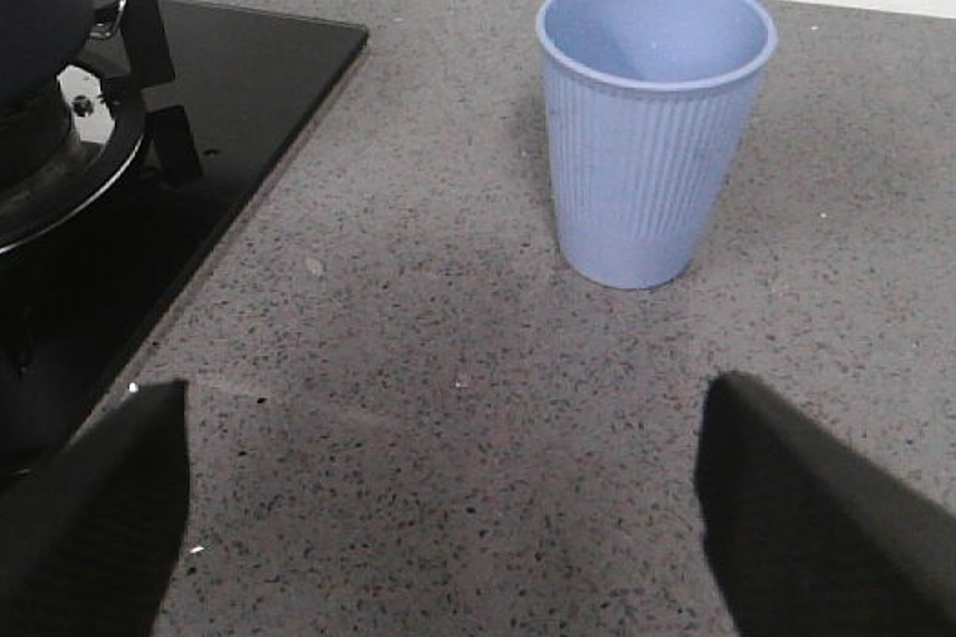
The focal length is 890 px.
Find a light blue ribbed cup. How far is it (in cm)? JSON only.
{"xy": [655, 55], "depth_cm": 35.2}
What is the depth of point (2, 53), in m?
0.346
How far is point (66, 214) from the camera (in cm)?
38.7
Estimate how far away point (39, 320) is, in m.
0.352
